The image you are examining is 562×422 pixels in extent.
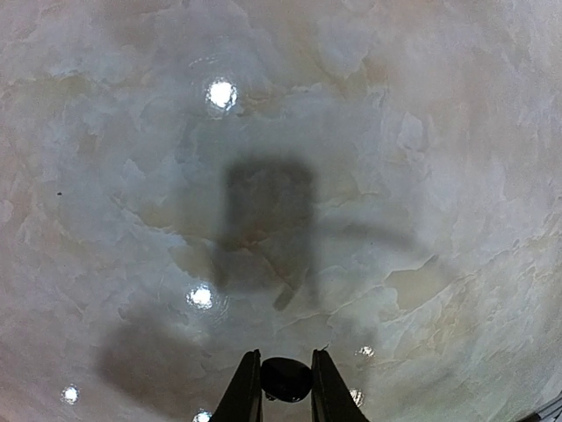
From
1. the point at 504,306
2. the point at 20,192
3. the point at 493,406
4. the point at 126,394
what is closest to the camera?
the point at 20,192

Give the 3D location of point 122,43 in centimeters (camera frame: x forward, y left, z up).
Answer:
(10.3, 6.9, 7.2)

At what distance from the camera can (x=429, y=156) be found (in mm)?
131

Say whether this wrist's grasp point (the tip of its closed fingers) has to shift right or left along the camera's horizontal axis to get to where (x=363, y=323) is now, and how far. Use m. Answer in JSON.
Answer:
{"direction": "right", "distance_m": 0.041}

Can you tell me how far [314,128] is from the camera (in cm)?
12.2

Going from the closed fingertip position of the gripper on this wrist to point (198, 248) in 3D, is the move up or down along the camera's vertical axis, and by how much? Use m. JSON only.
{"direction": "up", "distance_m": 0.036}

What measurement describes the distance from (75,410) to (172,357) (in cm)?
10.1

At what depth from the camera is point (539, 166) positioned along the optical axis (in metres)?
0.143

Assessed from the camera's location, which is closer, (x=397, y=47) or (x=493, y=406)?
(x=397, y=47)

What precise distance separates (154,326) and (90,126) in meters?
0.098

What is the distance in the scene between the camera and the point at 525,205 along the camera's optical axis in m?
0.147

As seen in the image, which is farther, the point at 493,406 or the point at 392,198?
the point at 493,406

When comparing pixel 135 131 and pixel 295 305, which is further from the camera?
pixel 295 305

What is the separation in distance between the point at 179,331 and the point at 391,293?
108 millimetres

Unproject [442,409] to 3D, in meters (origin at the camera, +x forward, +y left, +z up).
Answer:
(0.176, -0.125, -0.156)

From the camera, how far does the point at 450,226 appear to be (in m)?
0.140

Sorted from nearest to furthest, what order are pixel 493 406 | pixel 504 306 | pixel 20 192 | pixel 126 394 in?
pixel 20 192, pixel 126 394, pixel 504 306, pixel 493 406

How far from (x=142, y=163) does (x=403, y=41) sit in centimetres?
13.0

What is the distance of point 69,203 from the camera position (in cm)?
11.4

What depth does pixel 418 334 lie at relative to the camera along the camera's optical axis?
153 mm

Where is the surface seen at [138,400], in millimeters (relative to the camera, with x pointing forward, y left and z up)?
(139, 86, -113)

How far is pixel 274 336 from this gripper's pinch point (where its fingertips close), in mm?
47

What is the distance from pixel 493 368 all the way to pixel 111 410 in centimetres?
28.1

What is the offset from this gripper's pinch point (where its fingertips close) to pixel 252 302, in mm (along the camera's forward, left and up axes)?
(41, 15, 10)

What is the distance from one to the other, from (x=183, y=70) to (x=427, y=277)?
0.507 ft

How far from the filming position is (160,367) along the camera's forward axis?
0.136 m

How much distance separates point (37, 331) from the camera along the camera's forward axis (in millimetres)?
123
